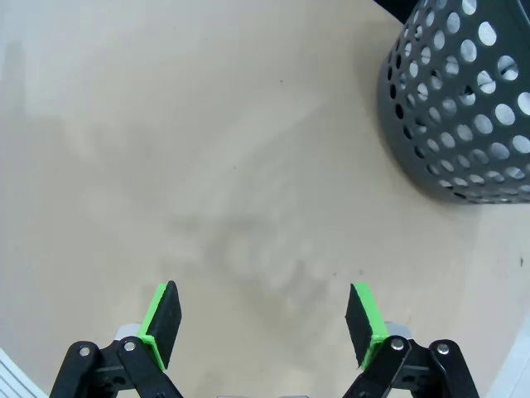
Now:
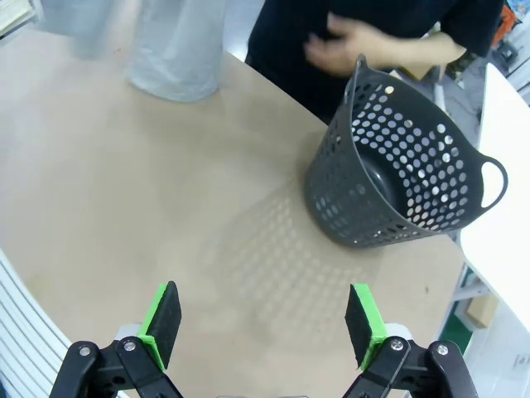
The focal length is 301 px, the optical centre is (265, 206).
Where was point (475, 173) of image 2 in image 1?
out of view
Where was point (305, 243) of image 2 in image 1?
[377, 191]
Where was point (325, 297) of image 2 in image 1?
[406, 279]
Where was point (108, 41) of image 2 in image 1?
out of view
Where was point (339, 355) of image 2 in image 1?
hidden
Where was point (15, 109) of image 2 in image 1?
out of view
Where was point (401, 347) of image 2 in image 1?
on the gripper
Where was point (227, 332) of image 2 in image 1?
[251, 350]
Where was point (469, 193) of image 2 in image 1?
out of view
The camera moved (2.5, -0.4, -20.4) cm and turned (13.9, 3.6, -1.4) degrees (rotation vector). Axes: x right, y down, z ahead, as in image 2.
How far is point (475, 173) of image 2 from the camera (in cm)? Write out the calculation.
Match in image 1: out of view, so can't triangulate
Estimated depth ≈ 37.0 cm
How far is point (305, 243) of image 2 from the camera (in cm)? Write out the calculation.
Match in image 1: (377, 191)
Lens distortion: too large to triangulate
Estimated depth ≈ 48.0 cm
